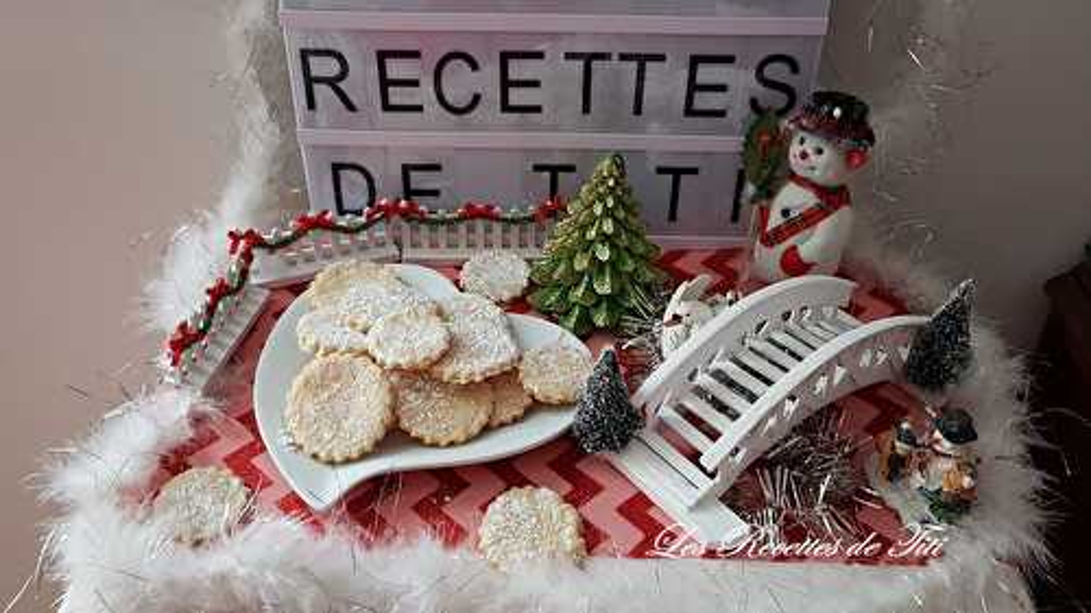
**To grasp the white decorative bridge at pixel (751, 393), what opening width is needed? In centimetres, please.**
7.1 centimetres

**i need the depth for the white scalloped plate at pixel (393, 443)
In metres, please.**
0.816 metres

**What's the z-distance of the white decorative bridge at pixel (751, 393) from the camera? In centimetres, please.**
83.2 centimetres

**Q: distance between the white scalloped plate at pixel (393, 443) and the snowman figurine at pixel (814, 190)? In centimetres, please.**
27.5 centimetres

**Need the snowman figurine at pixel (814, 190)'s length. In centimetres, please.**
11.1 centimetres

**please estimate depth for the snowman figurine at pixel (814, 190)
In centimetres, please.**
88.1 centimetres

